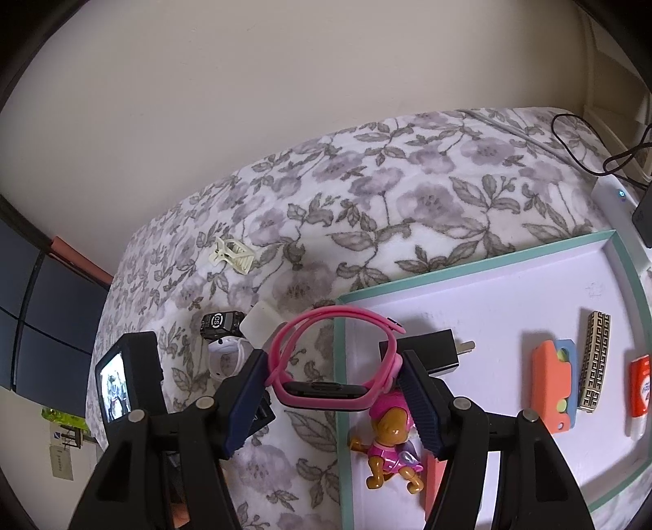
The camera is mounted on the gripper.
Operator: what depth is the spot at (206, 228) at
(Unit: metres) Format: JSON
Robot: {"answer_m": 0.418}
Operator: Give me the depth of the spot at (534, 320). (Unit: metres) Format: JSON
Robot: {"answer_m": 0.155}
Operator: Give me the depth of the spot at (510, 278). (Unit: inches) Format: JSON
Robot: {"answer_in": 7.0}
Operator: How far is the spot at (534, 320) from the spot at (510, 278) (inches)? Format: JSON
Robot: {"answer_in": 1.7}
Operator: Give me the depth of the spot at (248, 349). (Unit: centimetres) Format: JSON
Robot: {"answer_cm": 24.9}
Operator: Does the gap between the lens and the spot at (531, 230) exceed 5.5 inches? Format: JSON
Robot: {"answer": true}
